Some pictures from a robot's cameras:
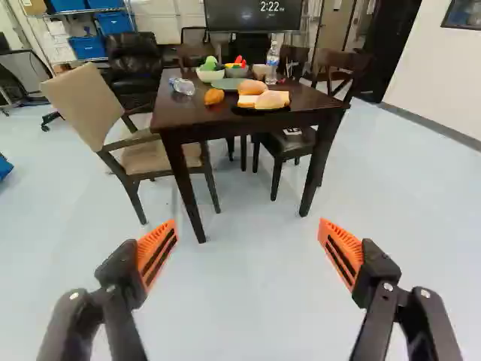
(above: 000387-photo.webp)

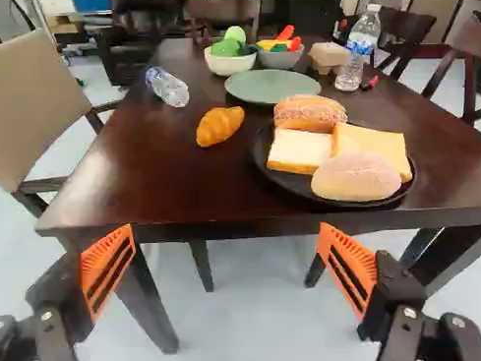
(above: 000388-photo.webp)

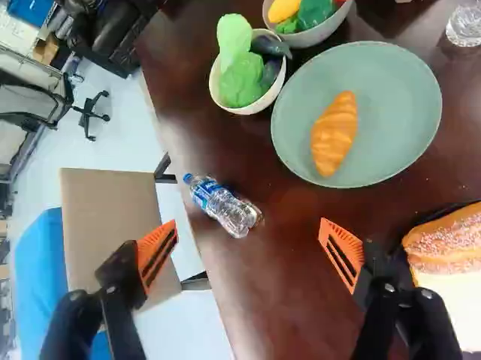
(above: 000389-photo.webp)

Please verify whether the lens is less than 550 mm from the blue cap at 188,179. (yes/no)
yes
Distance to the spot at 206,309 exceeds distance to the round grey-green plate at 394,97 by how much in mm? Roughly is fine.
The spot at 206,309 is farther by 946 mm.
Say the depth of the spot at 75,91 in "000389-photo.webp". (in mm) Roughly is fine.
Estimated at 2778 mm.
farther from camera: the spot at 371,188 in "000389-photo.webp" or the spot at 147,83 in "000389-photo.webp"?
the spot at 147,83 in "000389-photo.webp"
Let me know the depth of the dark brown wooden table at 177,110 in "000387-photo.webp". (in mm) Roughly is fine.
676 mm, roughly.
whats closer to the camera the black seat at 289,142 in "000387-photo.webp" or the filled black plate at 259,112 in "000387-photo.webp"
Closer: the filled black plate
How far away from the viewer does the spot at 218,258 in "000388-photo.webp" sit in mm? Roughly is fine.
About 1023 mm from the camera.
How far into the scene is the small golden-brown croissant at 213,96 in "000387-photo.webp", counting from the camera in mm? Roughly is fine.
Looks like 726 mm.
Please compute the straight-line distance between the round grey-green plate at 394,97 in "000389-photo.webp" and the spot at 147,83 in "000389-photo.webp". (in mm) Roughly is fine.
Somewhere around 678 mm.
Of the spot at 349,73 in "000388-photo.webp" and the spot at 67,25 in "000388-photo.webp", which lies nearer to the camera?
The nearer one is the spot at 349,73 in "000388-photo.webp".
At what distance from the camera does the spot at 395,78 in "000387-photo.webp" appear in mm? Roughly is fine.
Depth: 2839 mm.
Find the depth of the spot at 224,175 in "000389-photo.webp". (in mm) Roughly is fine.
Its depth is about 412 mm.
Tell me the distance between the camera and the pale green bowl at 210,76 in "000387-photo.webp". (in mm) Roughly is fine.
Estimated at 988 mm.
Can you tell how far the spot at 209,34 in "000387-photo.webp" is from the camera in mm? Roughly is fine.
The depth is 2890 mm.
